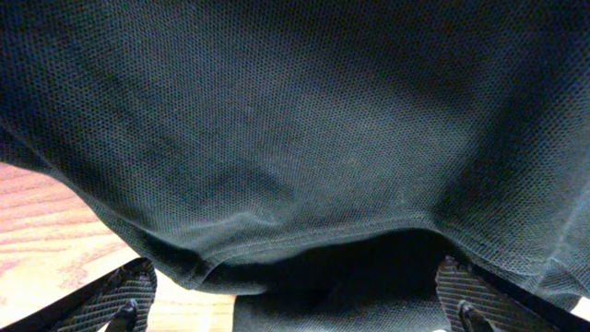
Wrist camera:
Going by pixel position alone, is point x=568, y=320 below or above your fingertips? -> below
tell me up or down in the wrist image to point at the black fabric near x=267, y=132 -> up
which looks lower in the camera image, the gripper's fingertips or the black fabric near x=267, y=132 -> the gripper's fingertips
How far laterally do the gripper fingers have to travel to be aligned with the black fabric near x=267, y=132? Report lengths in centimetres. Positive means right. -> -0.8
